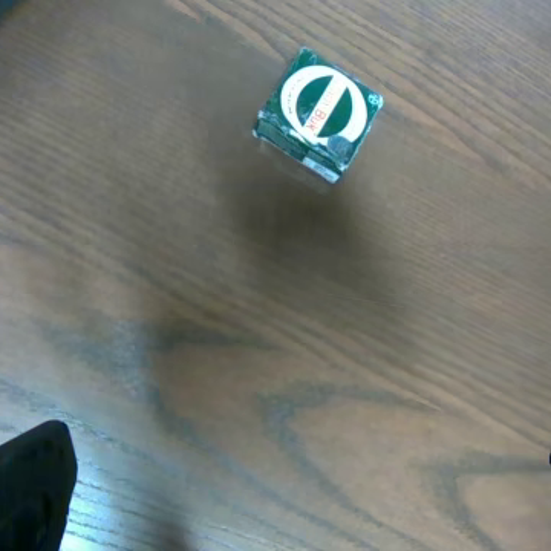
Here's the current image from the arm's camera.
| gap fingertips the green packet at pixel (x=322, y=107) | 25.3 cm |
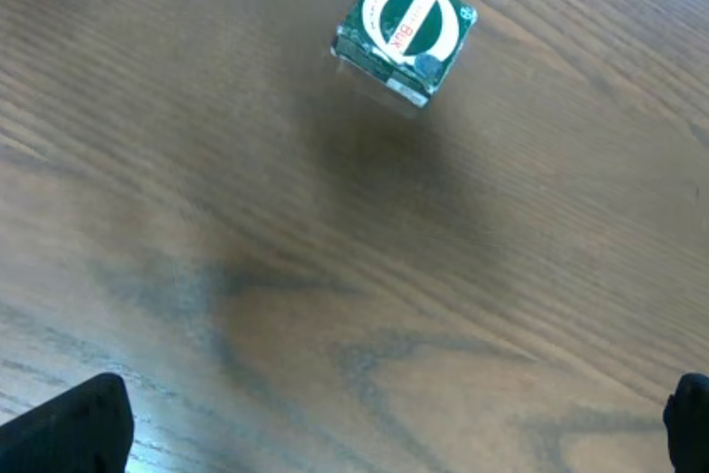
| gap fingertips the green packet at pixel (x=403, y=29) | 24.3 cm |
